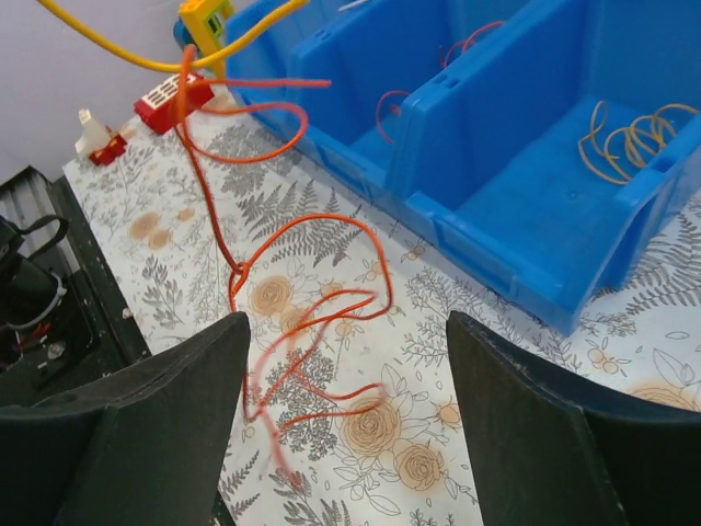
### Depth reading at point x=112, y=102 (centimeters)?
67.7

### depth of point x=464, y=501
Give it in centimeters.
25.0

### I need to know: is point x=280, y=26 over 100 cm from the camera?
No.

### Camera-to-point x=420, y=275 range (centimeters)?
34.5

### Find the depth of point x=222, y=453. Give it in centimeters.
12.1

### what depth is point x=68, y=270 at
Give it in centimeters.
49.3

